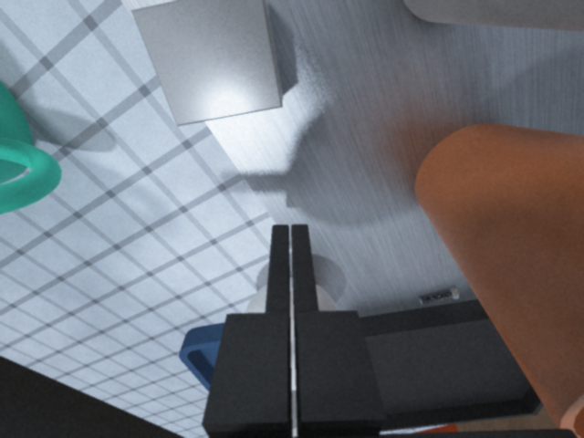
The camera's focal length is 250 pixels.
* **the tray at pixel x=445, y=368 distance from lens (mm):** 263
* **range the cup at pixel x=519, y=245 to the tray at pixel x=445, y=368 (mm):** 257
* **distance camera to the cup at pixel x=519, y=245 (mm):** 75
* **pixel x=483, y=51-to-bolt at pixel x=441, y=296 depth gap (mm):** 83
* **depth at the block at pixel x=213, y=57 (mm):** 85
* **pixel x=139, y=424 depth (from camera) (mm):** 397
